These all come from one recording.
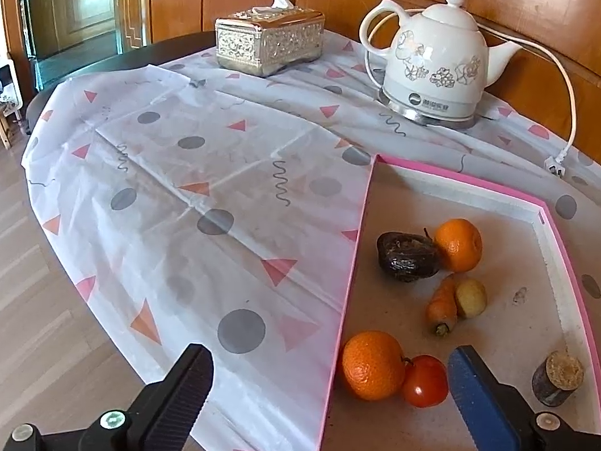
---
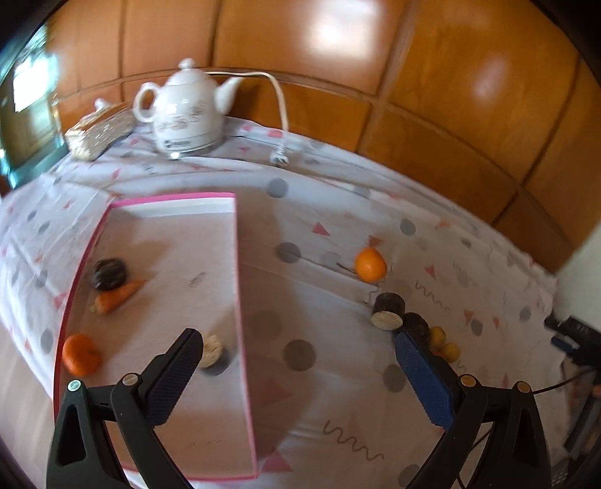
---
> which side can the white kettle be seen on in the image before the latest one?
Right
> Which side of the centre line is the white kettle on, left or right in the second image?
Left
